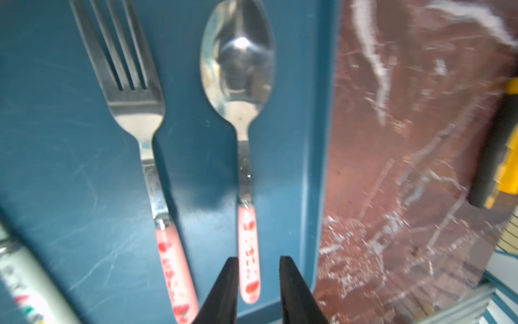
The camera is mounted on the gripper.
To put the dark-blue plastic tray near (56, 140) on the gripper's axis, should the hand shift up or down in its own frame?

Up.

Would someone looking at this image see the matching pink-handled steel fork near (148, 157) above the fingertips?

Yes.

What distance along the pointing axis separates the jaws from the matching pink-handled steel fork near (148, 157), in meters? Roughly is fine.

0.02 m.

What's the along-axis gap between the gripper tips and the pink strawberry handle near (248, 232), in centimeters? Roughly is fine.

2 cm.

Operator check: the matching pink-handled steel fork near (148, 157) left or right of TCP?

Left.

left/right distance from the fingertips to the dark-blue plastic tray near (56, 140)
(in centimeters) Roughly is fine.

9 cm to the left.

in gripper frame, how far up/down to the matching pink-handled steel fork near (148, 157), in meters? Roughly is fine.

0.05 m up.

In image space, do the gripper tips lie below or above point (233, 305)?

Above.

